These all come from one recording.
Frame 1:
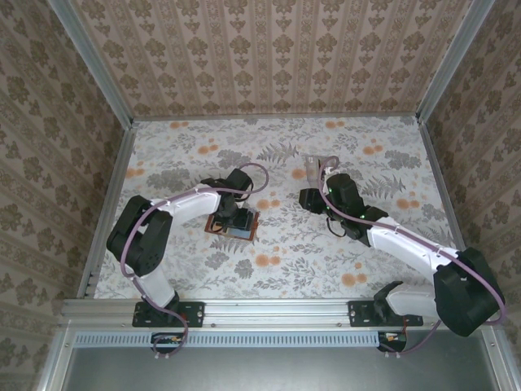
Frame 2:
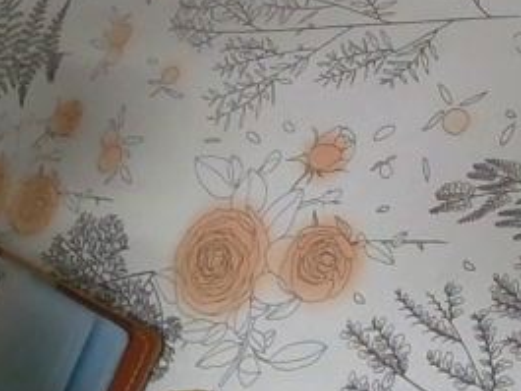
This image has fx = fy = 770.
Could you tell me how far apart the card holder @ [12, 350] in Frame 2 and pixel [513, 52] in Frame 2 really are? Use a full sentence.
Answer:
As the crow flies, the card holder @ [12, 350] in Frame 2 to pixel [513, 52] in Frame 2 is 21.4cm.
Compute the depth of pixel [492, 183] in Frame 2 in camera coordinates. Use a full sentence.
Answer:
Measured from the camera, pixel [492, 183] in Frame 2 is 23.4cm away.
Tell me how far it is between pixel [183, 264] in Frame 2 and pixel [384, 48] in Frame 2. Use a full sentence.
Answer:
The distance of pixel [183, 264] in Frame 2 from pixel [384, 48] in Frame 2 is about 10.8cm.
